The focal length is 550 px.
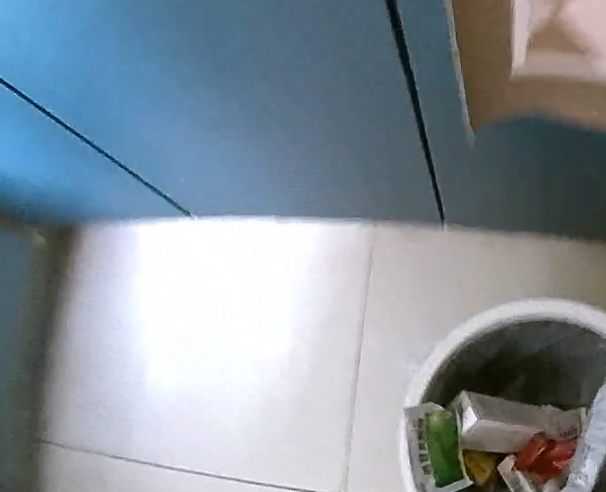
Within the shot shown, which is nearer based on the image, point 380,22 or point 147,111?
point 380,22

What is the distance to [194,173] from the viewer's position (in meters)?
0.572

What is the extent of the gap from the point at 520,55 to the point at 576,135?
0.413ft

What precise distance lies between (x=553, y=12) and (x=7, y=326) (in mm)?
844

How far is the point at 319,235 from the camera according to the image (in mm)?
683

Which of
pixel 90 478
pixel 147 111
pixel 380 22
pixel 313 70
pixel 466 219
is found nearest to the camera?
pixel 380 22

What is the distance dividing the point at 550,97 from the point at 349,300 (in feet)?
1.361

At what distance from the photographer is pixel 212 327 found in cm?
69.3

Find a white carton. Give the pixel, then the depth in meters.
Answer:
(502, 419), 0.404 meters

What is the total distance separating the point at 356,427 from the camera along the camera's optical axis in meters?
0.595

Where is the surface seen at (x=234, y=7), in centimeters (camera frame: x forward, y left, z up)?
(30.1, 4.7, 14.2)

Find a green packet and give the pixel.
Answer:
(437, 453)

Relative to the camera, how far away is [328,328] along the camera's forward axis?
643 mm

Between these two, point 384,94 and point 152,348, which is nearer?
point 384,94

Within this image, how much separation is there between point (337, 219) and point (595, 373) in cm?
35.0

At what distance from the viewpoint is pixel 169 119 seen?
0.453 meters

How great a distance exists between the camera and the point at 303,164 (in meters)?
0.514

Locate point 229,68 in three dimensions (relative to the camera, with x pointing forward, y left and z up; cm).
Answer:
(36.9, 5.6, 12.6)

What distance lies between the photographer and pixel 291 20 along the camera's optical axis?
0.308m
